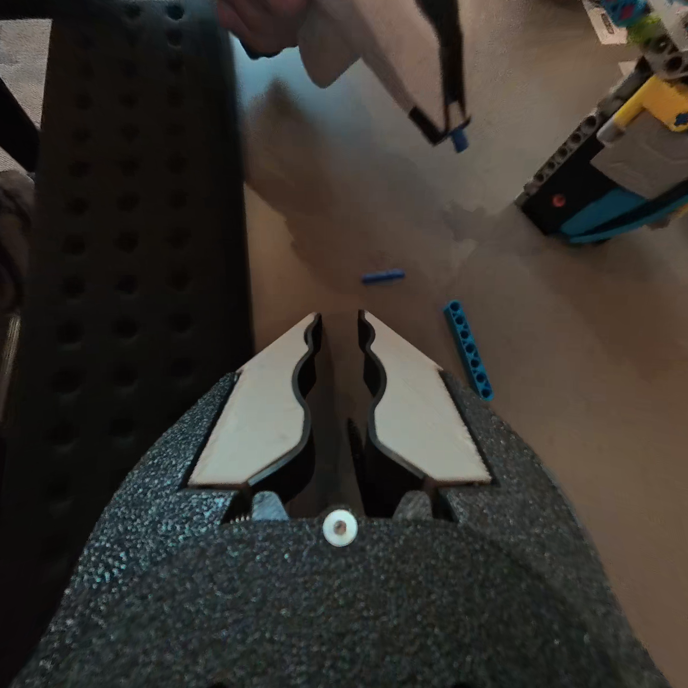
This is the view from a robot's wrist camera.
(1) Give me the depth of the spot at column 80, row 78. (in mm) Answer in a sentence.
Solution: It's roughly 157 millimeters from the lens.
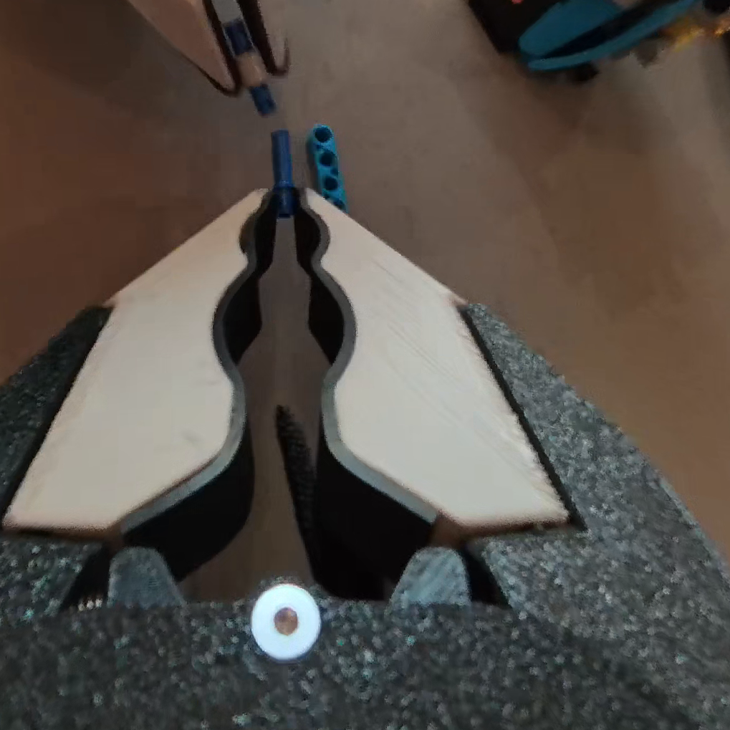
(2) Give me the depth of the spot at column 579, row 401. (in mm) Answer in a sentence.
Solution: It's roughly 85 millimeters from the lens.
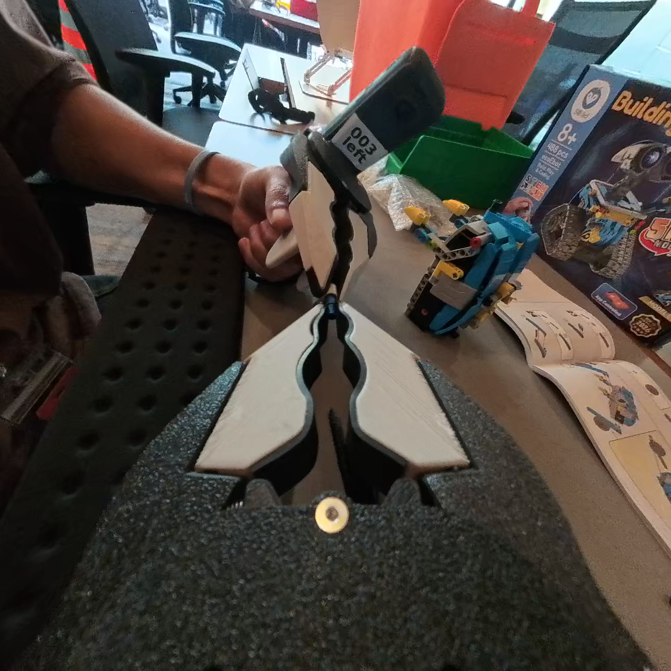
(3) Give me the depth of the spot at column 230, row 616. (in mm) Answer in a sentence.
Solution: It's roughly 40 millimeters from the lens.
